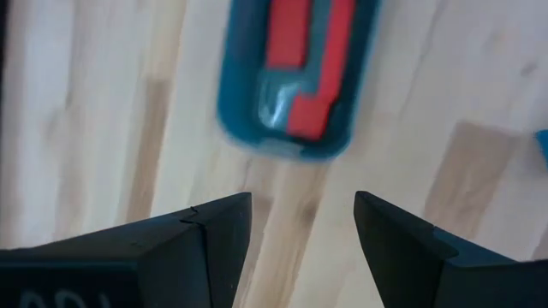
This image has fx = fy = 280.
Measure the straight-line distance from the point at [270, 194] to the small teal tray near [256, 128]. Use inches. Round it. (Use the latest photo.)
3
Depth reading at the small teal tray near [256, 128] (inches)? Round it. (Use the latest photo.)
10
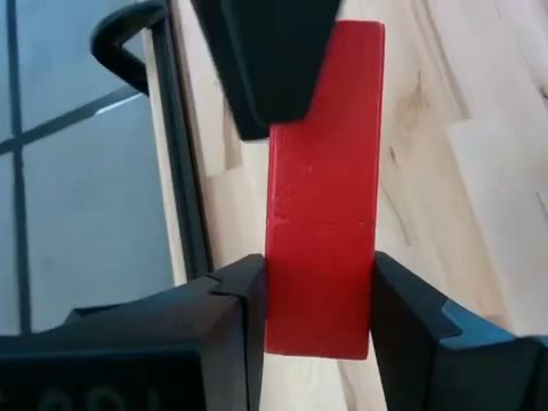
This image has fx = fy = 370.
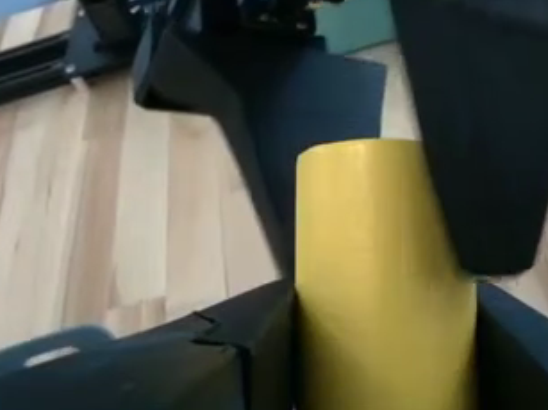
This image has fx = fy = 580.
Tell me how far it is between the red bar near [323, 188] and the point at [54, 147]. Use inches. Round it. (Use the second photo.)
76
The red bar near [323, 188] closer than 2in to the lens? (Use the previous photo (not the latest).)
no
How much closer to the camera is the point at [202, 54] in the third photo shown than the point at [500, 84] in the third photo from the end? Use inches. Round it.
3
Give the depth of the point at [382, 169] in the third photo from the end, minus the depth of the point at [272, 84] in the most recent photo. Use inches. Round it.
4
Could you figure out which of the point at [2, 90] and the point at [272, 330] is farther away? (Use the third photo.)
point at [2, 90]
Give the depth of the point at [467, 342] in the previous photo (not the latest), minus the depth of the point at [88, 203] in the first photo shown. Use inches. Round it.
-11
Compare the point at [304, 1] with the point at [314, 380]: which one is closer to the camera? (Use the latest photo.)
point at [314, 380]
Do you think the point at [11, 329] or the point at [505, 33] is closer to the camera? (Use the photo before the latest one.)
point at [505, 33]
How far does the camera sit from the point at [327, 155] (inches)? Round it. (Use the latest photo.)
4
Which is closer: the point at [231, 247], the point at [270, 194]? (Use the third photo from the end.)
point at [231, 247]
